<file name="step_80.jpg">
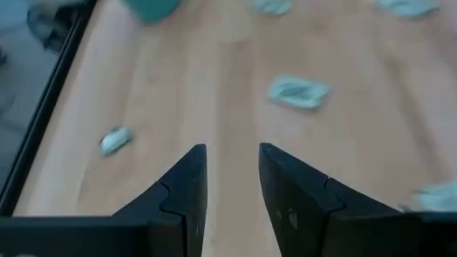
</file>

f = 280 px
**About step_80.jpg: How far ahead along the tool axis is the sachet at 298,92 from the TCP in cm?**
Roughly 20.1 cm.

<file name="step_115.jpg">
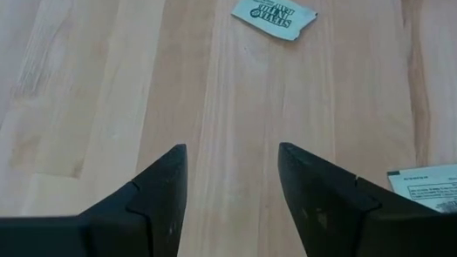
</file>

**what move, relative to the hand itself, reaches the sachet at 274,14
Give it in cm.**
4.5 cm right, 4.5 cm up and 13.8 cm forward in the hand's frame.

